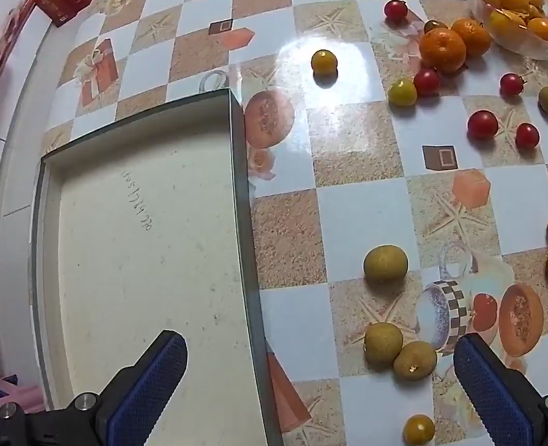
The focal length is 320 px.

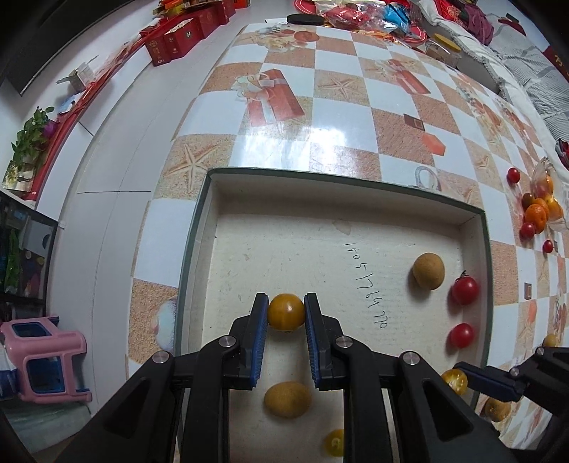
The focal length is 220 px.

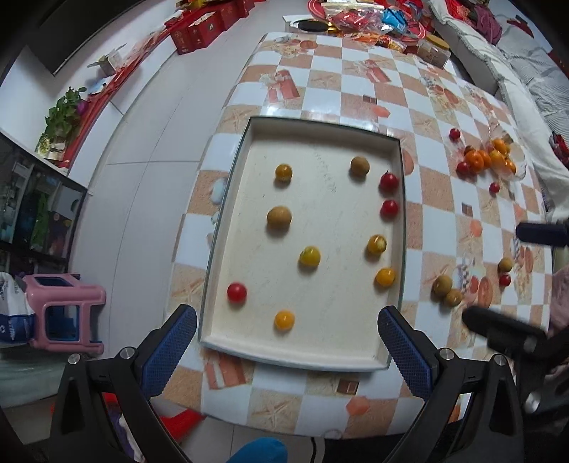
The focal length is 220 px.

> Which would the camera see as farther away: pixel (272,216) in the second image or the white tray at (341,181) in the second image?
I'd go with pixel (272,216) in the second image.
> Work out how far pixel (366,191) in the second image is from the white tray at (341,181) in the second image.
That's roughly 2.0 cm.
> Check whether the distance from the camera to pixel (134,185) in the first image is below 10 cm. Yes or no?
no
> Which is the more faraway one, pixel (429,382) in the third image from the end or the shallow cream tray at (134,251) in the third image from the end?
The shallow cream tray at (134,251) in the third image from the end is the more distant one.
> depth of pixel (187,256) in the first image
Looks like 23.1 cm.
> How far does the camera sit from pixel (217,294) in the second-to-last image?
13.7 cm.
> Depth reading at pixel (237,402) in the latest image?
21.5 cm.
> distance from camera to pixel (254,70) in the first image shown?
Its depth is about 25.8 cm.
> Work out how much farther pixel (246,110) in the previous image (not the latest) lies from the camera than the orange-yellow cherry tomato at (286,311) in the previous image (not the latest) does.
That's about 6.9 cm.
